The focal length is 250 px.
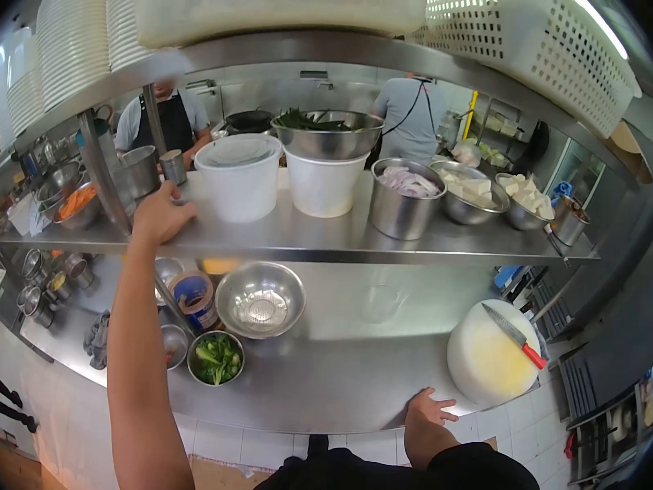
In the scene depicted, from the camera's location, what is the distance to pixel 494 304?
0.721 metres

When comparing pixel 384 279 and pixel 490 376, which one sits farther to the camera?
pixel 384 279

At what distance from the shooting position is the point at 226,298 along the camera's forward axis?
26.85 inches

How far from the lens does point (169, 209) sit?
0.339m

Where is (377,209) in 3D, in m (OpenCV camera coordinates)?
(0.080, -0.056, 0.387)

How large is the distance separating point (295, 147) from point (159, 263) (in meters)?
0.751

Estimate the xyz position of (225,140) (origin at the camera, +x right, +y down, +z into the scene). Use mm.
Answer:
(-178, -187, 396)

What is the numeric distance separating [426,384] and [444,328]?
0.223 meters

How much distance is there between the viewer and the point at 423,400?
0.568 meters

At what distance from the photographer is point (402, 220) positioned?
386 mm

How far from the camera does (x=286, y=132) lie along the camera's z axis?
0.326 m

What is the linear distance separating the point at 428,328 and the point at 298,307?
1.488 feet

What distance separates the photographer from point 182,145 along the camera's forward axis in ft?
3.869

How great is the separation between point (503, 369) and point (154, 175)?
1.020 metres

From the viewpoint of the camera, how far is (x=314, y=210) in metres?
0.404

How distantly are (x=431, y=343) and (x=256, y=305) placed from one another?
57.7 cm

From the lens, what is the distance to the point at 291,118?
0.382m

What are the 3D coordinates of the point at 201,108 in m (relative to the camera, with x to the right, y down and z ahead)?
(-0.660, -0.739, 1.083)

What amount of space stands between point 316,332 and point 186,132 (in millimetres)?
1194
